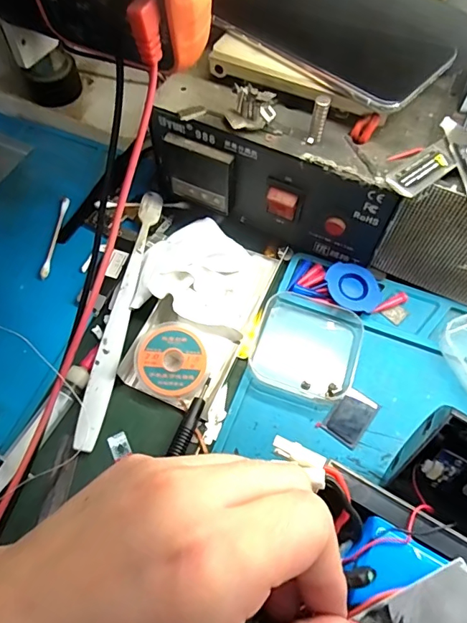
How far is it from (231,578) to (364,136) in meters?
0.232

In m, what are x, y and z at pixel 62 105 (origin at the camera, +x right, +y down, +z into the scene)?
(-0.142, -0.172, 0.370)

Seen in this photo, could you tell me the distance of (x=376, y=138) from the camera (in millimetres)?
262

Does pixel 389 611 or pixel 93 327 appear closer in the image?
pixel 389 611

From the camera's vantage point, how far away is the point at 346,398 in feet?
0.887

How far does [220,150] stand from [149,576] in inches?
9.03

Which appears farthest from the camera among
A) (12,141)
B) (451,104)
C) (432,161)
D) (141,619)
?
(451,104)

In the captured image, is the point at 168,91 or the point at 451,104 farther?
the point at 451,104

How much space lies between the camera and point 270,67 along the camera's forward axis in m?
0.261

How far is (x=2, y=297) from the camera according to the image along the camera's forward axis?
0.300 meters

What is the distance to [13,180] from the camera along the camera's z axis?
34.6 centimetres

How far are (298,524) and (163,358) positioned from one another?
0.500 feet

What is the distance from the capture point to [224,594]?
0.118 m

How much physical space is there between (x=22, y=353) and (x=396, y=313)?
24.0 centimetres

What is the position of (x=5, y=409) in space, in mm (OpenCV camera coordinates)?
(-136, 58, 264)

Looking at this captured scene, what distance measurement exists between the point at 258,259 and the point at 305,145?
0.089 meters

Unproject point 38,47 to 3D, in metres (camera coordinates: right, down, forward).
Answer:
(-0.134, -0.182, 0.305)

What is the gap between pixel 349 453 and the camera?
25.7 centimetres

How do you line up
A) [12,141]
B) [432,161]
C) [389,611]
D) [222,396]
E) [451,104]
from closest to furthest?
[389,611]
[432,161]
[222,396]
[12,141]
[451,104]

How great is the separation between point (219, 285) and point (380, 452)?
5.56 inches

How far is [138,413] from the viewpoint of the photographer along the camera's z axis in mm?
274

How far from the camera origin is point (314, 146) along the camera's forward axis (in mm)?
257

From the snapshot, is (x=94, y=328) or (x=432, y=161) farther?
(x=94, y=328)
